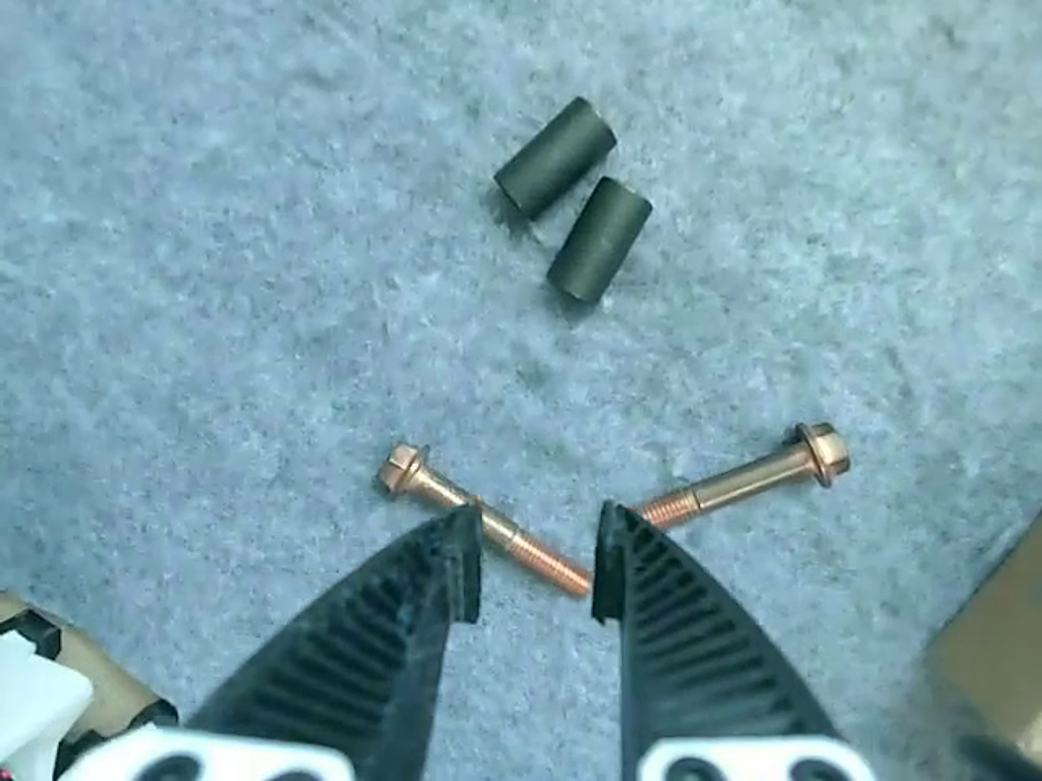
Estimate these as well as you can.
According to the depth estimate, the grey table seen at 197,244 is 233mm from the camera.
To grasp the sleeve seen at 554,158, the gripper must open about 17mm.
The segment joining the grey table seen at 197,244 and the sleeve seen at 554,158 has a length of 116mm.
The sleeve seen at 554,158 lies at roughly 209mm from the camera.
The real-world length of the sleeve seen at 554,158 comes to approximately 34mm.
